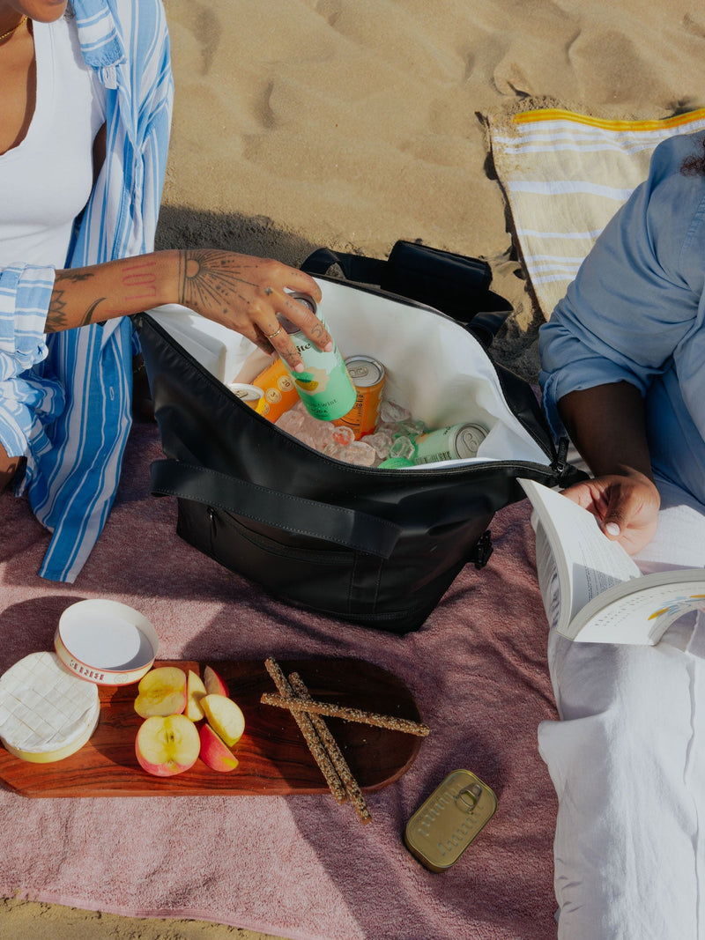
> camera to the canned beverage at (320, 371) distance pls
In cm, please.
Approximately 101.2cm.
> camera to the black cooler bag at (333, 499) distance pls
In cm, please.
Approximately 101.9cm.
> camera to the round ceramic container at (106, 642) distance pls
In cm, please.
Approximately 111.7cm.
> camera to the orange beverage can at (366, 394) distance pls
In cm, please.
Approximately 112.3cm.
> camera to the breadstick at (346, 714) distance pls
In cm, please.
Approximately 111.1cm.
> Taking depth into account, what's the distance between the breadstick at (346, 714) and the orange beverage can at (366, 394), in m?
Approximately 0.343m.
